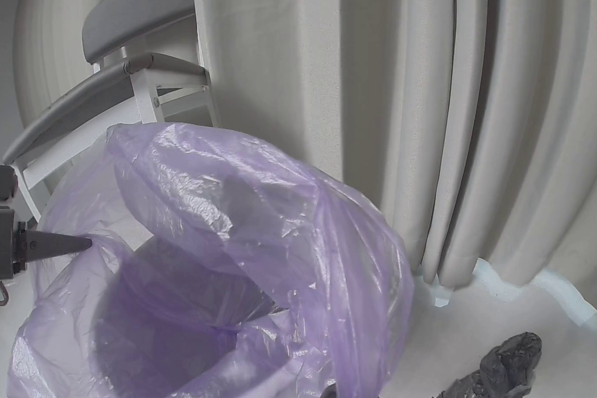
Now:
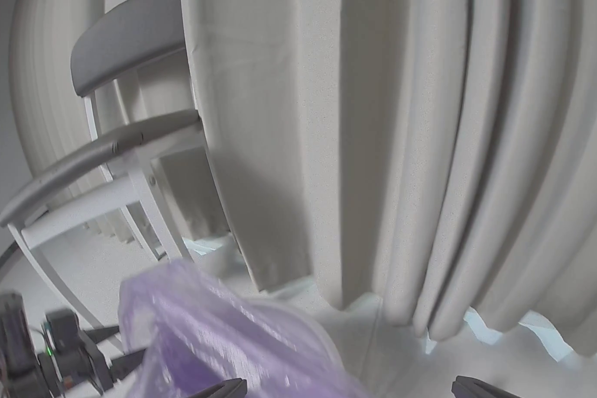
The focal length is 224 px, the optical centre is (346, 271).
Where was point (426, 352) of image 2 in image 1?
[440, 305]
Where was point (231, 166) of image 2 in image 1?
[234, 103]
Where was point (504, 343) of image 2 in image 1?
[520, 297]
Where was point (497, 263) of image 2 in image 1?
[507, 203]
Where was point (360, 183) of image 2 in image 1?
[361, 106]
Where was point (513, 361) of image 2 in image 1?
[531, 315]
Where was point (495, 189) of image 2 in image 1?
[497, 95]
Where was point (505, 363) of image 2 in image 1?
[523, 316]
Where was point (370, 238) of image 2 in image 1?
[374, 172]
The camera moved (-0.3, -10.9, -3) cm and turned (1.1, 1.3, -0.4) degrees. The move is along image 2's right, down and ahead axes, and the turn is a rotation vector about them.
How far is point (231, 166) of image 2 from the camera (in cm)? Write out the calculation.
Same point in image 1: (234, 103)
Lens distortion: too large to triangulate
Depth ≈ 34.2 cm
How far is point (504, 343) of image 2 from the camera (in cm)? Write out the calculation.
Same point in image 1: (520, 297)
Lens distortion: too large to triangulate
Depth ≈ 47.7 cm
